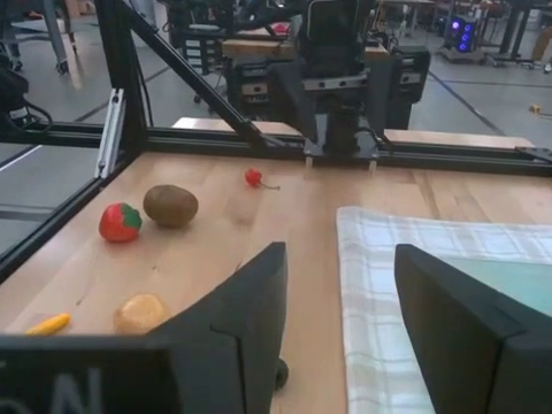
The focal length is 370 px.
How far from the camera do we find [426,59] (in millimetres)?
356

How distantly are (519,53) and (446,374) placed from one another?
6001 mm

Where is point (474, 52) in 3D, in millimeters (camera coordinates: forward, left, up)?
(4773, -2663, 2077)

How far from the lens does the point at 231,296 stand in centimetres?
7.3

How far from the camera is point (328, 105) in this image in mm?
374

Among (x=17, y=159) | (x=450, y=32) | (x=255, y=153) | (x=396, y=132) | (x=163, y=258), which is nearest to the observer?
(x=163, y=258)

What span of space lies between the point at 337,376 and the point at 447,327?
0.822 feet

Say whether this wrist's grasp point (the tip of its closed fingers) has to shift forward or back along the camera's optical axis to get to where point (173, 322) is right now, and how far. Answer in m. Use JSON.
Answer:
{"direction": "back", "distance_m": 0.044}

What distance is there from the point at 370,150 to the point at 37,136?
582 millimetres

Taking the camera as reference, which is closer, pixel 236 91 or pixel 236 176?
pixel 236 91

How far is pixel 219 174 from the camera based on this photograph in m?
0.60

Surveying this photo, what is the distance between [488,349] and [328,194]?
0.48 m

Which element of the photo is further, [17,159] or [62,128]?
[17,159]

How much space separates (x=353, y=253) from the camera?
41.3 centimetres

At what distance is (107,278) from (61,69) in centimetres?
427.7

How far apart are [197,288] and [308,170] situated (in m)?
0.30

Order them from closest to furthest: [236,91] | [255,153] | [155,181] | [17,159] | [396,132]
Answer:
[236,91] < [155,181] < [255,153] < [396,132] < [17,159]

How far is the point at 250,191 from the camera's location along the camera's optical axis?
552mm

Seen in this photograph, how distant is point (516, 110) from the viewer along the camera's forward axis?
11.775 feet

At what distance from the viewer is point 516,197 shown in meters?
0.54

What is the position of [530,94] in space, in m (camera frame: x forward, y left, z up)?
(3.977, -2.879, 1.268)

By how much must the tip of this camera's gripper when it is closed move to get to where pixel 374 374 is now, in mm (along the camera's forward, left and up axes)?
(182, -61, -115)

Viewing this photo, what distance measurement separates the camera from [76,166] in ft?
8.00

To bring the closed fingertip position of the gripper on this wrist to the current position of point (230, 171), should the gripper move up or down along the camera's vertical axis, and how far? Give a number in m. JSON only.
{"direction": "up", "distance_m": 0.074}

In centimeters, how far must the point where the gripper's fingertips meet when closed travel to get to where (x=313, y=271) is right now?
30.0

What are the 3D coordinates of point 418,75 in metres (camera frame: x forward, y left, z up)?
(0.358, -0.141, 0.131)

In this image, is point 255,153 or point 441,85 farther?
point 441,85
